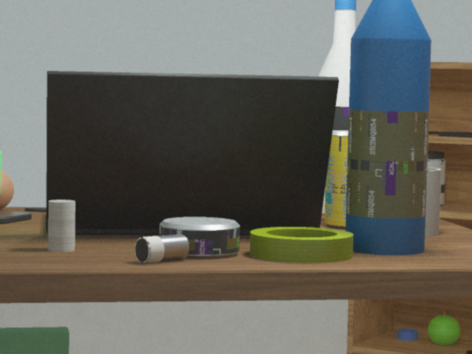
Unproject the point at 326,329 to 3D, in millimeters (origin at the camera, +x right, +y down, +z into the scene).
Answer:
(287, 485, 4123)

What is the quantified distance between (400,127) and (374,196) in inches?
3.14

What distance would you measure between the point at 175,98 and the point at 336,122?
40.9 cm

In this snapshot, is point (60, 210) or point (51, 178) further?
point (51, 178)

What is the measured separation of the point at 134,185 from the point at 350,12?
0.482m

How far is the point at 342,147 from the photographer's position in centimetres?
161.4

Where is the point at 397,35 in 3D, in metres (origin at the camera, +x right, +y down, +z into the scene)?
(0.171, -0.150, 1.378)

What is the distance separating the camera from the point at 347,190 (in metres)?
1.427

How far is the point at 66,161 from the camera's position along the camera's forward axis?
4.811ft

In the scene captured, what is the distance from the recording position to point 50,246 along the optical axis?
137.3 cm

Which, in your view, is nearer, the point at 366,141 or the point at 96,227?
the point at 366,141

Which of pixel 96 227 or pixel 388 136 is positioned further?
pixel 96 227

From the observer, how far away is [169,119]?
1.454 metres

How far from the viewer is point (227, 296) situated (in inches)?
49.71

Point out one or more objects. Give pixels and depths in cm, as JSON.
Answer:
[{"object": "can", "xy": [205, 236], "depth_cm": 133.2}, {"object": "cylinder", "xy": [61, 226], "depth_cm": 136.6}]

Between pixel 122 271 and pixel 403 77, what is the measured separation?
37.5cm

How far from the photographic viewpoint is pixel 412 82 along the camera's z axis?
1.386 meters

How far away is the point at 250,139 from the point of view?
1.479 meters
